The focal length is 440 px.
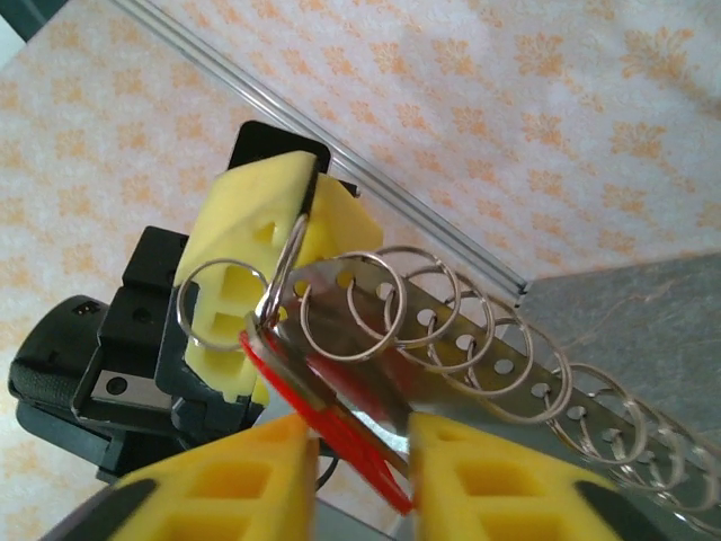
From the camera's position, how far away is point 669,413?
0.398m

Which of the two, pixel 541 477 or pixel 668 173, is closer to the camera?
pixel 541 477

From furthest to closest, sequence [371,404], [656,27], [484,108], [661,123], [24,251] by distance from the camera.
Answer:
1. [24,251]
2. [484,108]
3. [661,123]
4. [656,27]
5. [371,404]

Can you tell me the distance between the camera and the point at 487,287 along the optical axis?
2.762 ft

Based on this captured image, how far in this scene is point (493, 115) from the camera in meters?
0.503

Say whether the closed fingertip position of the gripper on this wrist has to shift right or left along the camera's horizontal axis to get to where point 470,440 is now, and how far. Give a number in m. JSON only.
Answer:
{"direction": "right", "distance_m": 0.018}

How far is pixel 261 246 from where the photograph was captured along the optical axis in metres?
0.097

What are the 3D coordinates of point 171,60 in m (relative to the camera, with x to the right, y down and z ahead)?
(-0.338, -0.362, 0.765)

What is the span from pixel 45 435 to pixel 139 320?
12.7 cm

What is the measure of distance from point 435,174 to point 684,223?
33.9 cm

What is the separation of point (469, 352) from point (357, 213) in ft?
0.141

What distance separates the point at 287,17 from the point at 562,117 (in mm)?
368

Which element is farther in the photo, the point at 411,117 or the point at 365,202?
the point at 365,202

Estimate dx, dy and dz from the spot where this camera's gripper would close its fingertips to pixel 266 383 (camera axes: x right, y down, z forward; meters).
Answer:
(-0.027, -0.004, 0.024)

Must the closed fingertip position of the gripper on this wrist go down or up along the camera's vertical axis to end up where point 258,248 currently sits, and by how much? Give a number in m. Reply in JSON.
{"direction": "up", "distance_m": 0.039}

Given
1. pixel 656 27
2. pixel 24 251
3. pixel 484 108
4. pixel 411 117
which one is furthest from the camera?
pixel 24 251

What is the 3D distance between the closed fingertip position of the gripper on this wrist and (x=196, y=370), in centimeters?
4.9

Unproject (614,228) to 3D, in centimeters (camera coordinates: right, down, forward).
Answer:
(31.2, -4.8, 54.7)

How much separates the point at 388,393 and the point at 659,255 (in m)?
0.568

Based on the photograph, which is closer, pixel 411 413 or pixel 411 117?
pixel 411 413

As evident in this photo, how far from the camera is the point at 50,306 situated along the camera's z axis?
0.686m

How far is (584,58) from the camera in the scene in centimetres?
37.6

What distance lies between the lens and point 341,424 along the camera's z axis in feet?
0.282

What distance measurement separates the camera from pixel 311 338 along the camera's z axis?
90 mm

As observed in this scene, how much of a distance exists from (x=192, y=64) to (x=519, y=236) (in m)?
0.637

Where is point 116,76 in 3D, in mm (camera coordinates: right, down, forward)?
(-423, -325, 743)

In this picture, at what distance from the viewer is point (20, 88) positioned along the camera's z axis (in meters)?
0.709
